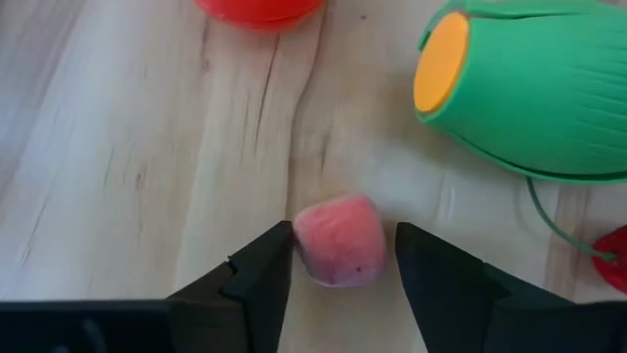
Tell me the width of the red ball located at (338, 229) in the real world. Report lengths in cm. 2.8 cm
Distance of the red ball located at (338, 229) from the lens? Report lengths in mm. 101 mm
